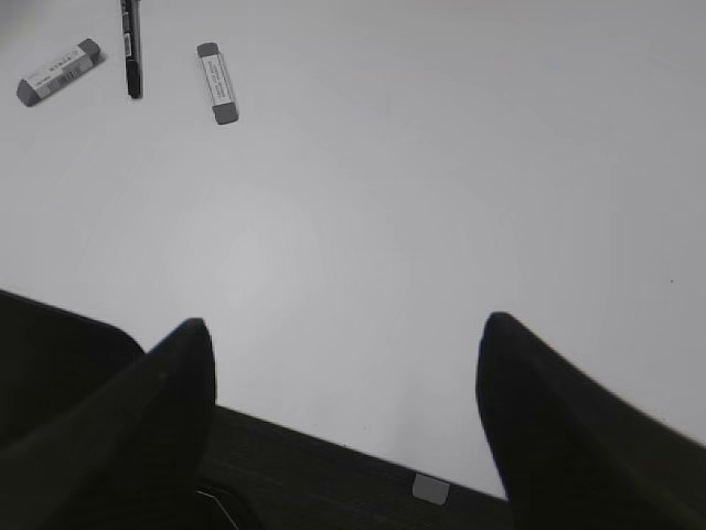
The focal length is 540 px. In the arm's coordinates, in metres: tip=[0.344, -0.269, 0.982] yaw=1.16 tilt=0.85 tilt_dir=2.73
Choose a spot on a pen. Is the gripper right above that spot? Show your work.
Pen: pixel (130, 43)
Where the gripper would land: (343, 435)
Gap right in the picture ≈ -0.153 m
Gap up in the picture ≈ 0.273 m
Picture right, in the arm's axes = (cos(yaw), sin(yaw)) = (cos(1.16), sin(1.16)) = (0.399, 0.917)
Picture up, in the arm's axes = (-sin(yaw), cos(yaw)) = (-0.917, 0.399)
Move = gap right × picture right + gap up × picture up = -0.153 × (0.399, 0.917) + 0.273 × (-0.917, 0.399) = (-0.311, -0.031) m
Target = tip + move = (0.344, -0.269) + (-0.311, -0.031) = (0.033, -0.300) m
Length of the move = √((-0.311)² + (-0.031)²) = 0.313 m
Lined up (within 0.02 m)? 0.313 ≥ 0.02, so no
